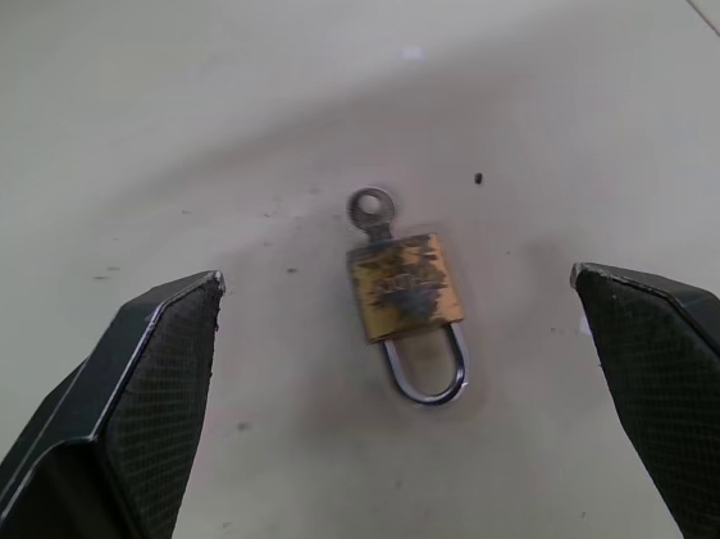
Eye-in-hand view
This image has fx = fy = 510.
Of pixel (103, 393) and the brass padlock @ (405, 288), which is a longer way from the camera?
The brass padlock @ (405, 288).

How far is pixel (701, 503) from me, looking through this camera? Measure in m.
0.069 metres.

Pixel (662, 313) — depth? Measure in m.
0.075 metres.

